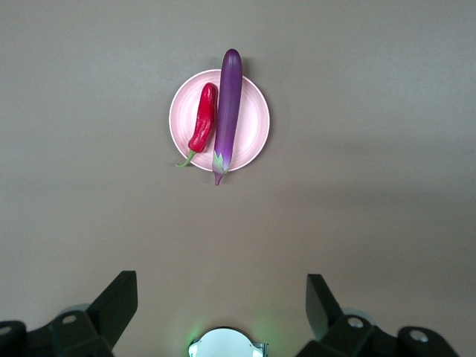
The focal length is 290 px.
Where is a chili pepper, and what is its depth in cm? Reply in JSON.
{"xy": [207, 105], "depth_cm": 54.1}
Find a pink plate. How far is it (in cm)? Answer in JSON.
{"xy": [253, 118], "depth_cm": 57.3}
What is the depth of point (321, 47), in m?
0.540
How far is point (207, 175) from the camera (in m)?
0.620
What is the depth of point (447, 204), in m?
0.601
